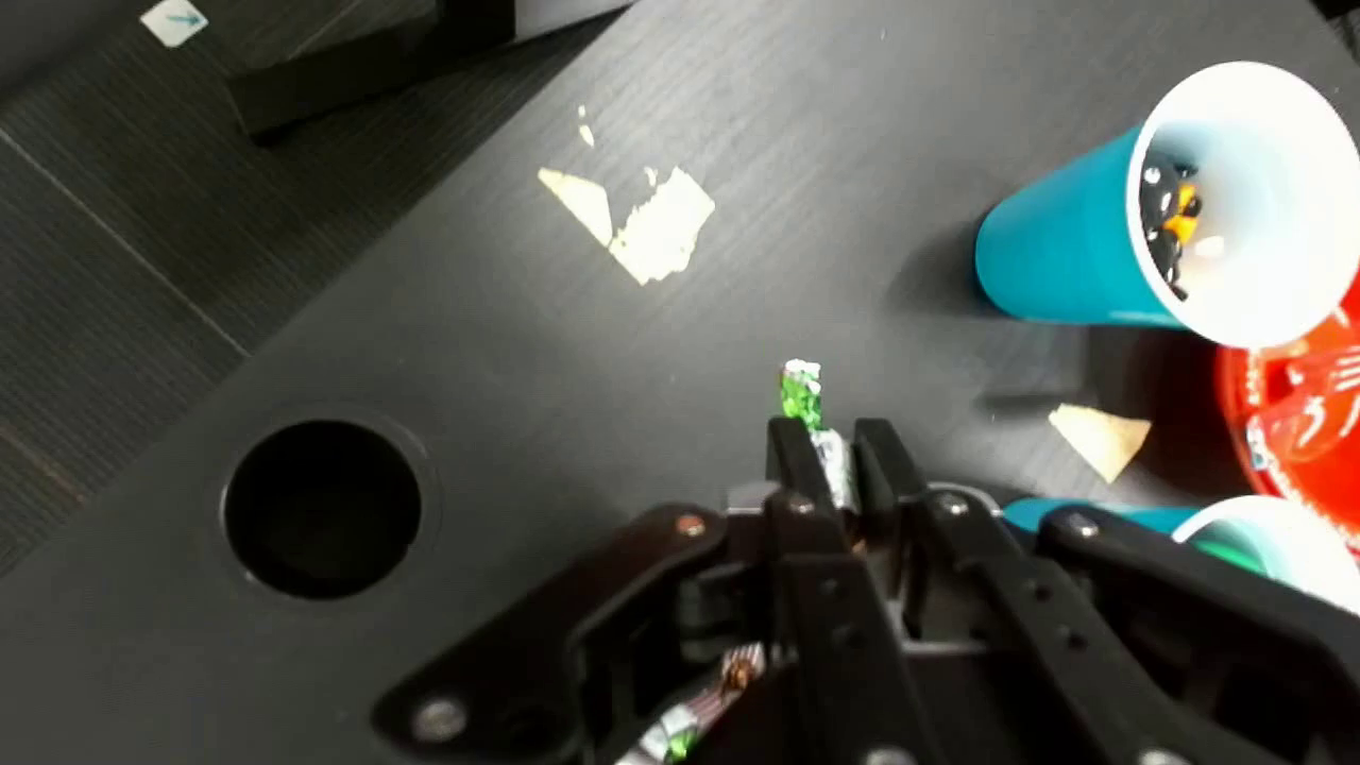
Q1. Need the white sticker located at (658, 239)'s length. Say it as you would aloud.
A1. Five centimetres.

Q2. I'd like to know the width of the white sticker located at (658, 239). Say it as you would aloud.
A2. Three centimetres.

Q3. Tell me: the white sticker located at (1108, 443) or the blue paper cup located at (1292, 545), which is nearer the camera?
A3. The blue paper cup.

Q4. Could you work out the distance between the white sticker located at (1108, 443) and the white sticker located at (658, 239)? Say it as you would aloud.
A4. Twenty-five centimetres.

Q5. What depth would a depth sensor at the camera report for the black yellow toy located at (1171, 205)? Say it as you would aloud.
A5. Thirty centimetres.

